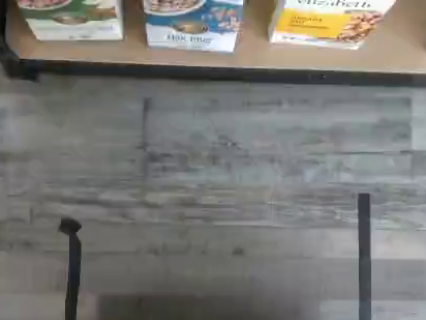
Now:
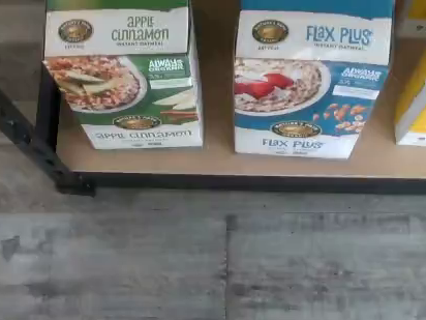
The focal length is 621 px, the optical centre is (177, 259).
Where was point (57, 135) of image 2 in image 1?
[5, 26]
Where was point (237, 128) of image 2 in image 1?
[147, 25]
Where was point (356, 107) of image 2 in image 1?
[230, 10]
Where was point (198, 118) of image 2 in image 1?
[116, 16]
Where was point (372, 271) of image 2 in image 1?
[252, 142]
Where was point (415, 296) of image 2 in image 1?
[282, 161]
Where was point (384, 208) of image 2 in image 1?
[262, 94]
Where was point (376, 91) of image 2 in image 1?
out of view
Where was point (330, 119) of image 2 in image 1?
[214, 19]
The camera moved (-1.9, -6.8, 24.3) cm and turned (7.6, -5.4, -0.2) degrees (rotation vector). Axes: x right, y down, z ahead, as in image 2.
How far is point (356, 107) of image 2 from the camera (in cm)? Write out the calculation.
Same point in image 1: (230, 10)
Lens distortion: small
Without the rotation = (230, 10) rotated by (-7.6, 5.4, 0.2) degrees = (287, 99)
Disparity in x = 287 − 356 = -69 px
Pixels from centre = 287 − 177 = 110 px
Depth = (focal length × move right − pixels from centre × move ahead) ÷ disparity = (621 × (-1.9) − 110 × 24.3) ÷ (-69) = (-1179.9 − 2673) ÷ (-69) = -3852.9 ÷ (-69) = 55.8 cm
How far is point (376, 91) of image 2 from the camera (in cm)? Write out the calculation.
Same point in image 1: out of view, so can't triangulate
Depth ≈ 53.1 cm
